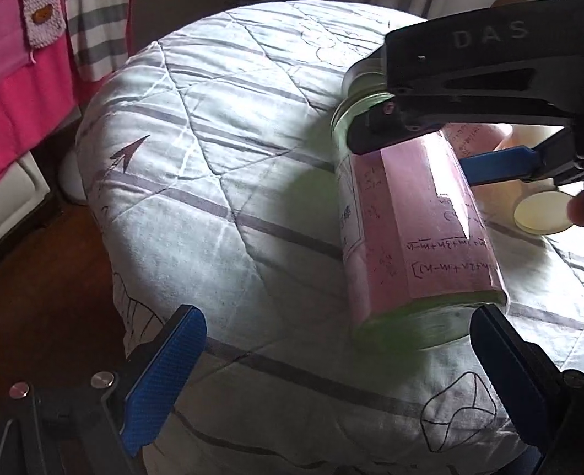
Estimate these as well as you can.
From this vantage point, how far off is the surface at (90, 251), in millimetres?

It's 916 millimetres away.

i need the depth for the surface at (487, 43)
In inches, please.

2.5 inches.

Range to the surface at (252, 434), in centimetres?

About 14.5 centimetres from the camera.

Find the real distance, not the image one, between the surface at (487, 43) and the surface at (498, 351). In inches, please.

Somewhere around 3.5 inches.

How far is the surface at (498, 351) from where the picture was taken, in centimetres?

It's about 8.6 centimetres away.

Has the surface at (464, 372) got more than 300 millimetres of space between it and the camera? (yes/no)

No.

